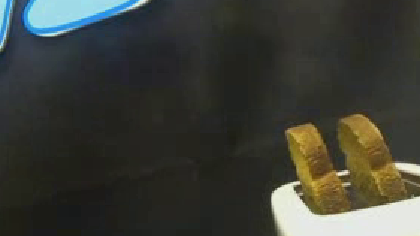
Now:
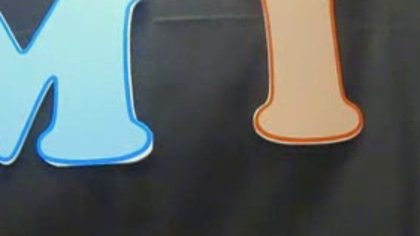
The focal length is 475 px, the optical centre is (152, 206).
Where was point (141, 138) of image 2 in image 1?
out of view
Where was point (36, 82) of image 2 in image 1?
out of view
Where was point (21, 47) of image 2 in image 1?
out of view
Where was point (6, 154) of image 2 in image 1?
out of view
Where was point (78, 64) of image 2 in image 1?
out of view
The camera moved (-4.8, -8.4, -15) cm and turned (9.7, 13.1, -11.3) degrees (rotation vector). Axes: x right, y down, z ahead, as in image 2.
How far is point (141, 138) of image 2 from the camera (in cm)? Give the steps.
Same point in image 1: out of view, so can't triangulate
Depth ~ 58.6 cm
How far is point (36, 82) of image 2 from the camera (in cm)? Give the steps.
Same point in image 1: out of view, so can't triangulate
Depth ~ 60.4 cm
